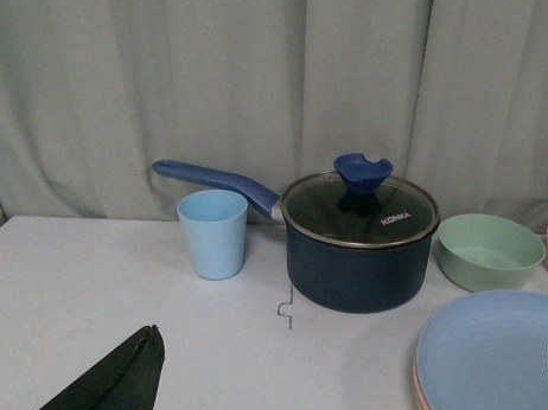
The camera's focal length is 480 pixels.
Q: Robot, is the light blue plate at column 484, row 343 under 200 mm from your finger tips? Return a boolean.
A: False
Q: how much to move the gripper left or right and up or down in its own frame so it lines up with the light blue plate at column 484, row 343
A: Right 164 mm, then down 247 mm
